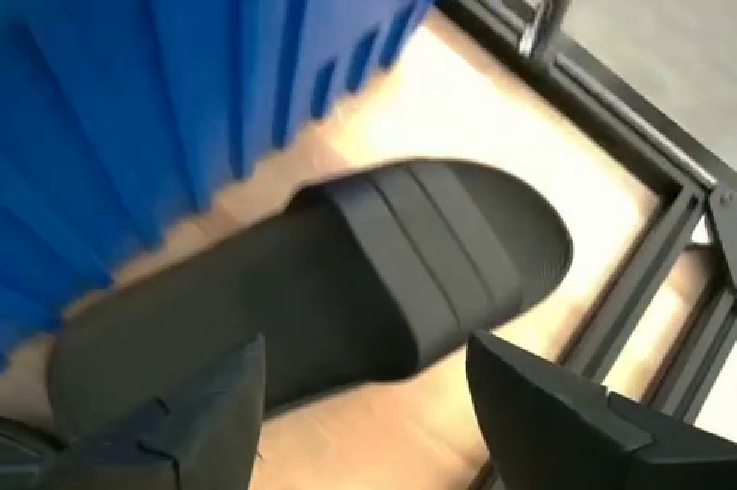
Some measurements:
Input: Whether the black slide at (x=412, y=250) is to the gripper's right.
(A) Yes (B) No
Output: A
Input: Tell me how much farther the gripper must advance to line up with the black slide at (x=412, y=250).
(A) 11.7 centimetres (B) 16.7 centimetres
Output: A
